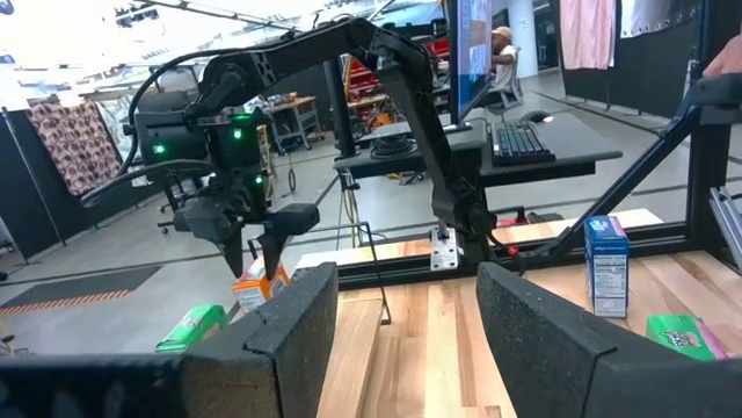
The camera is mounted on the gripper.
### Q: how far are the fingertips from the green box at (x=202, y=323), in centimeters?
It's 39 centimeters.

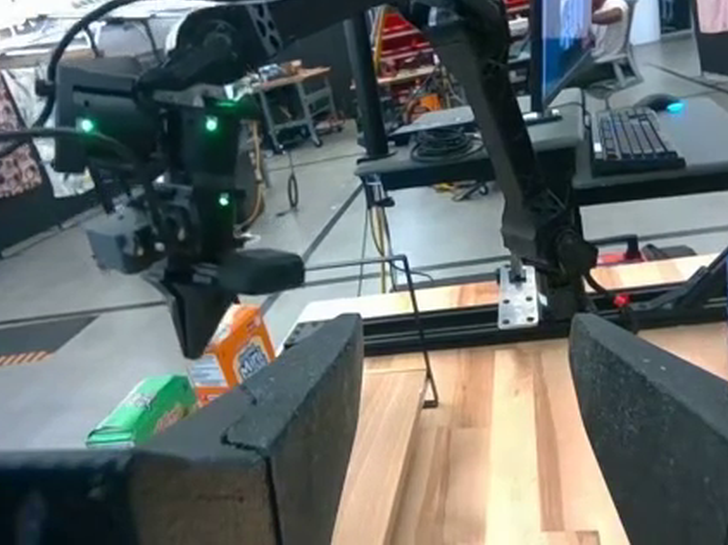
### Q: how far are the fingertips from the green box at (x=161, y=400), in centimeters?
It's 39 centimeters.

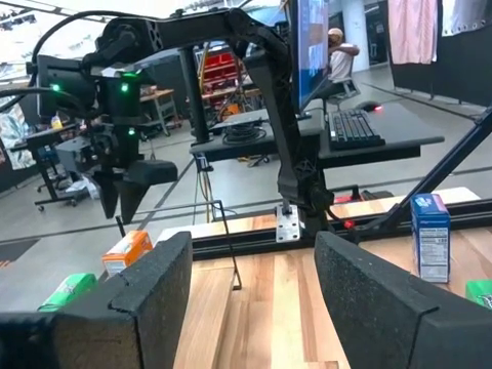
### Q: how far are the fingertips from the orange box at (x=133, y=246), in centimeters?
It's 43 centimeters.

